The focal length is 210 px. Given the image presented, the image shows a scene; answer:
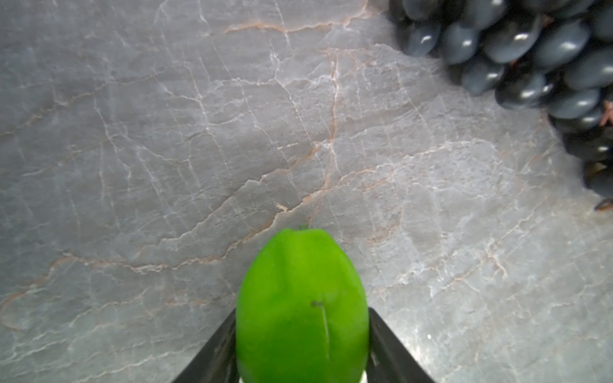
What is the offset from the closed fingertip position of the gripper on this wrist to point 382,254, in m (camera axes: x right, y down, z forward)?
(0.044, -0.020, 0.024)

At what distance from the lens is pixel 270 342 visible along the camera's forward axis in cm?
6.5

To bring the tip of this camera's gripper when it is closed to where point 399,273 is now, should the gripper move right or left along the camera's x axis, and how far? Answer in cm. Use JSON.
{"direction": "right", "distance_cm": 5.4}

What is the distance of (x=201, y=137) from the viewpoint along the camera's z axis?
0.358 ft

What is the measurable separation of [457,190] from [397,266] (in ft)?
0.183

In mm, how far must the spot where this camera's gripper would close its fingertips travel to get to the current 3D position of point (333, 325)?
31

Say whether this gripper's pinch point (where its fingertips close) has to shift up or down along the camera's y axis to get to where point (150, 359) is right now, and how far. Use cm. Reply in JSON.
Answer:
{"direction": "down", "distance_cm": 2.2}

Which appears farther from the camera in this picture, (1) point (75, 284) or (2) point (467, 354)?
(2) point (467, 354)

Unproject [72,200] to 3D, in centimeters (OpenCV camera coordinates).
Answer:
(-10.9, 0.2, 10.1)

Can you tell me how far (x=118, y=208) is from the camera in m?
0.103

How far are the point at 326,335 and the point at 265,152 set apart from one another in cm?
8.2

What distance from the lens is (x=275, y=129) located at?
11.4 cm

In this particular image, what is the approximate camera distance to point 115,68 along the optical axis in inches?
4.16

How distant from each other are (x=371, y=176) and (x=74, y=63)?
158 mm

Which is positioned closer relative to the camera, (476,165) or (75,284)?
(75,284)

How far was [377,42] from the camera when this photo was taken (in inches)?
4.87

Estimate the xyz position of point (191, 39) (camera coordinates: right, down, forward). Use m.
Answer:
(-0.058, -0.075, 0.111)

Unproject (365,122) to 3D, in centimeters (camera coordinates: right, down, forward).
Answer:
(3.4, -3.8, 12.1)

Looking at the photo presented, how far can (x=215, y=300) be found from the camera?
0.350 feet

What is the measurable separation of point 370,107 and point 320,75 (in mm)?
33

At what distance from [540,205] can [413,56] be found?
0.116 metres

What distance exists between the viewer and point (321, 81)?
119 mm

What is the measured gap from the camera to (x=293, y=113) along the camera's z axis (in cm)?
11.6

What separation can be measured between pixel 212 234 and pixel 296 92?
83mm
